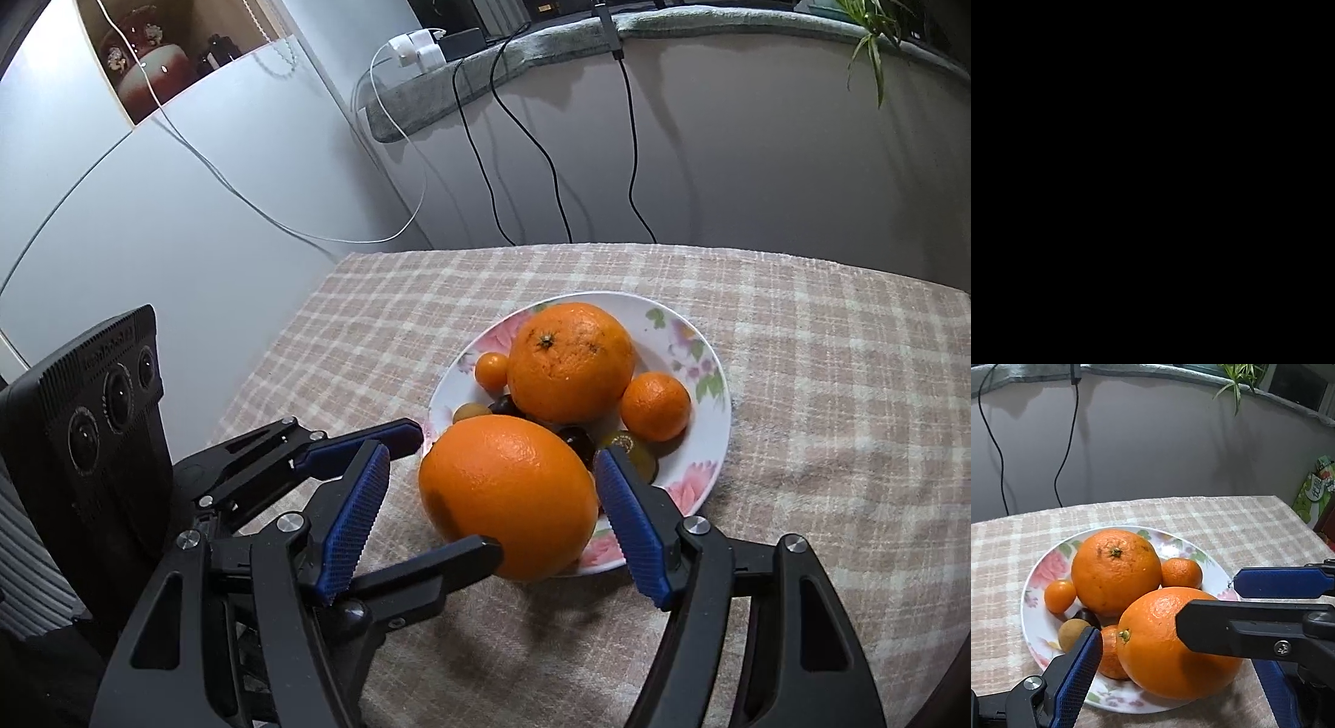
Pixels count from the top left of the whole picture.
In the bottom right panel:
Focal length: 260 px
(1) How far is pixel (1207,527) from where the picture was taken, in millimetres? Number only.
Solution: 350
(2) What's the depth to pixel (1146,383), in millimetres? Number only.
Solution: 418
(3) pixel (1234,528) or pixel (1096,486) nearer to camera
Solution: pixel (1234,528)
(4) Compute the depth of pixel (1263,629) in camera coordinates. I need it in millimetres. Number only.
Solution: 67
(5) Determine the distance from pixel (1263,629) to pixel (1146,383). I need it in millimetres. Number only.
Solution: 480
(6) What's the camera depth reading for pixel (1051,412), in millimetres? Number only.
Solution: 393
